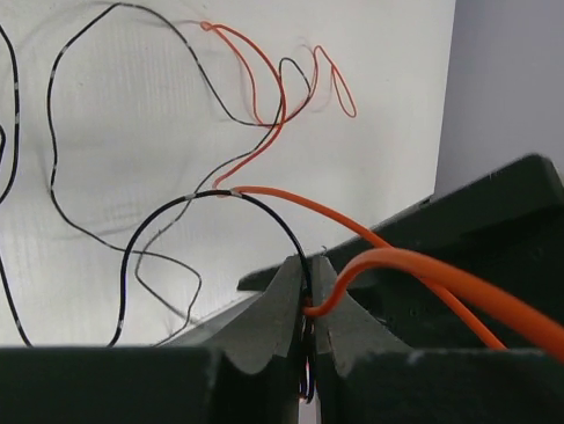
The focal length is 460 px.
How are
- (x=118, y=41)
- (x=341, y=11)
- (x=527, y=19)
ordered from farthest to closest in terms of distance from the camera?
(x=527, y=19)
(x=341, y=11)
(x=118, y=41)

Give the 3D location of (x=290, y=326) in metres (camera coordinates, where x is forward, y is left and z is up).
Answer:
(0.087, -0.002, -0.022)

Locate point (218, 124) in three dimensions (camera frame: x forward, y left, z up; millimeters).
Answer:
(334, 46, 64)

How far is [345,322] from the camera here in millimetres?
88

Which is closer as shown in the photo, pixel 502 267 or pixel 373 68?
pixel 502 267

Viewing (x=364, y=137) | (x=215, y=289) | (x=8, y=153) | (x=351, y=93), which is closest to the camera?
(x=8, y=153)

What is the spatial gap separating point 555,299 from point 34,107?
24.6 cm

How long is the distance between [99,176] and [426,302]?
0.645ft

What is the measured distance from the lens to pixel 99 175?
0.878ft

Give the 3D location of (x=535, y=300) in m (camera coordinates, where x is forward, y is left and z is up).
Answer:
(0.154, -0.090, -0.031)

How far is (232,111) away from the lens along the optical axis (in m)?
0.343

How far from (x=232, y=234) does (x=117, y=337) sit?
4.53 inches

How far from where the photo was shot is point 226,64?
0.329 meters

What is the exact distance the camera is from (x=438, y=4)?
24.55 inches

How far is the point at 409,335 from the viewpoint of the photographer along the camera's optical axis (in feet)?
0.549

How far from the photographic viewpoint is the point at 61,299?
26.3cm

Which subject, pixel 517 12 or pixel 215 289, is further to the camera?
pixel 517 12

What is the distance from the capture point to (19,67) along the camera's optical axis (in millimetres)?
224

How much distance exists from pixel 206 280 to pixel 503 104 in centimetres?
61.0

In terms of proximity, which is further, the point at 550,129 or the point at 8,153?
the point at 550,129

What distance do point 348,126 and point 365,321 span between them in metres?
0.415

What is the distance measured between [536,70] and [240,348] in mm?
776

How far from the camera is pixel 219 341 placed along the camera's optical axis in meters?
0.079
